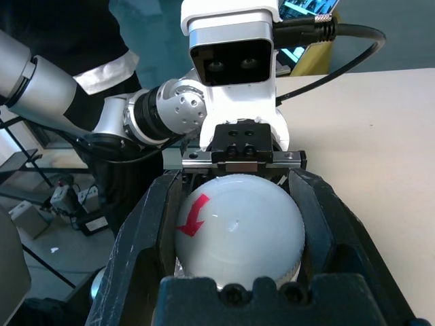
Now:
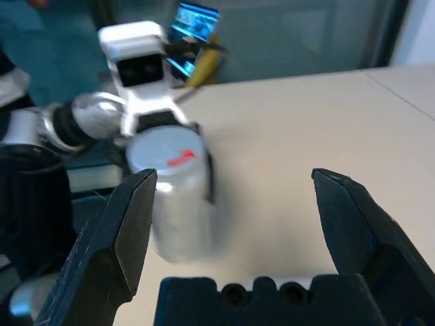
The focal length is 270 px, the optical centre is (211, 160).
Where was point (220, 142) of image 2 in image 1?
[325, 151]
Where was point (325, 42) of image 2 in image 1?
out of view
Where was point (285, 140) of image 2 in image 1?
[422, 162]
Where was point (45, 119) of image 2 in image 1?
[130, 108]
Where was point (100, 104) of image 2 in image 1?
[186, 95]
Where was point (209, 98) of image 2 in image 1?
[317, 93]
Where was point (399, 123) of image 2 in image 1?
out of view
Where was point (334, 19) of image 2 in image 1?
out of view
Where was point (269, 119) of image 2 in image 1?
[398, 129]
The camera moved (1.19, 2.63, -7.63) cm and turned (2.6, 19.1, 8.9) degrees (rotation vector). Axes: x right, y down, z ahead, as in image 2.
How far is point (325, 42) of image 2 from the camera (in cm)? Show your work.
In image 1: out of view, so can't triangulate
Depth ≈ 141.1 cm
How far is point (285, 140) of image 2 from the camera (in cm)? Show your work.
In image 1: (422, 162)
Lens distortion: too large to triangulate
Depth ≈ 52.9 cm
